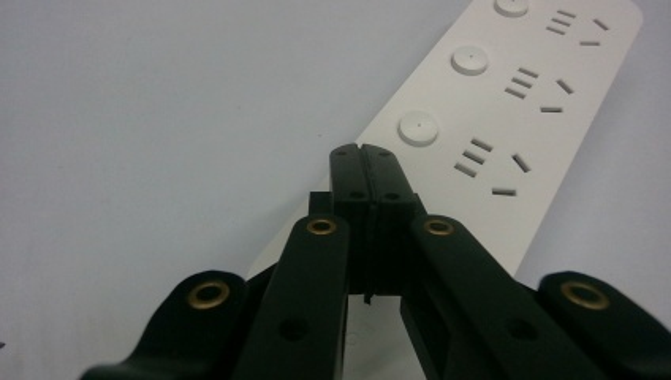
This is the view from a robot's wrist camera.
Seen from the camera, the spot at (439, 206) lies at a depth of 11.5 centimetres.
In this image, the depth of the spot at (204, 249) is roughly 14.7 centimetres.
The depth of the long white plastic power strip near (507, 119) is 12.9 centimetres.
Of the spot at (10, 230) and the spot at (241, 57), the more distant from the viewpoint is the spot at (241, 57).
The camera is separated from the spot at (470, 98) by 13.5 centimetres.
